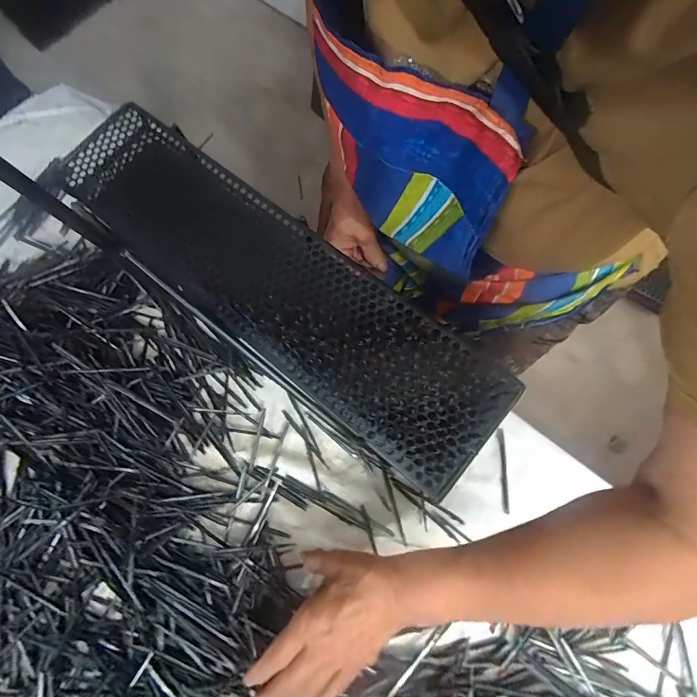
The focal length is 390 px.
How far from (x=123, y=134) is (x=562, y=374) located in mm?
1074

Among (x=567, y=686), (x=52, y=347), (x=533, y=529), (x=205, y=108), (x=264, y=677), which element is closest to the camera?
(x=533, y=529)

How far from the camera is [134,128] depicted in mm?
517

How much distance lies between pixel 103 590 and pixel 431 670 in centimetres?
36.4

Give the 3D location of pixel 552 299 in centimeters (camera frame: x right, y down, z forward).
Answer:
(21.5, -5.2, 41.6)

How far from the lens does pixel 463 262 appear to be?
0.30 metres

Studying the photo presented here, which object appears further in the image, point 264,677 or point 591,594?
point 264,677

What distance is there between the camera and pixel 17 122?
626mm

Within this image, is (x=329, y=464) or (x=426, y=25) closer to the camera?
(x=426, y=25)

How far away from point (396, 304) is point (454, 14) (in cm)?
25.3

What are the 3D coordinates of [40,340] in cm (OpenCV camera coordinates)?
(-35.8, -0.9, 45.8)

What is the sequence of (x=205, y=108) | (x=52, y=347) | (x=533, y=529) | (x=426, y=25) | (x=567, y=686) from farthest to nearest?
1. (x=205, y=108)
2. (x=52, y=347)
3. (x=567, y=686)
4. (x=533, y=529)
5. (x=426, y=25)

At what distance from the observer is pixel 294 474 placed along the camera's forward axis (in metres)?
0.45

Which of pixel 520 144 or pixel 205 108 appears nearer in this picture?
pixel 520 144

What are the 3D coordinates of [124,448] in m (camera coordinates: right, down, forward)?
(-0.254, 0.113, 0.446)

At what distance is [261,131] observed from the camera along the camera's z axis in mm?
1338

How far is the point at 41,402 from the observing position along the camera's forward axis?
17.71 inches

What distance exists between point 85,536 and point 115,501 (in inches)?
1.64

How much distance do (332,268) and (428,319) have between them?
4.69 inches

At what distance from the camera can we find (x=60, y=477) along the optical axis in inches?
18.34

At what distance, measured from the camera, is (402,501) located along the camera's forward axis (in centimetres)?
44.0

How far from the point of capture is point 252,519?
1.454 ft

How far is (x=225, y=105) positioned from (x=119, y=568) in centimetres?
138.5
